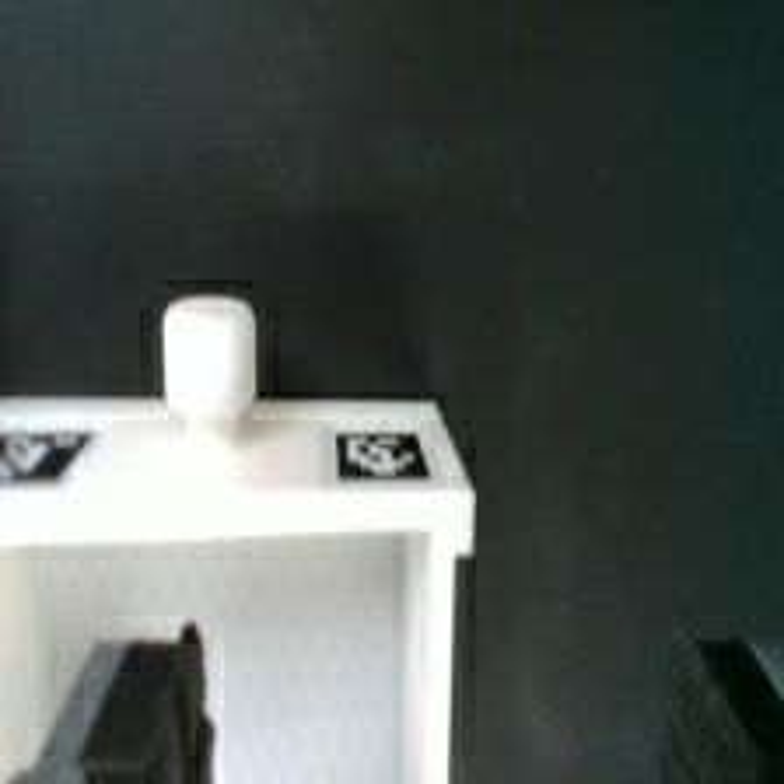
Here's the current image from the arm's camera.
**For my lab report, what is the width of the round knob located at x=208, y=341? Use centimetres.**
1.8

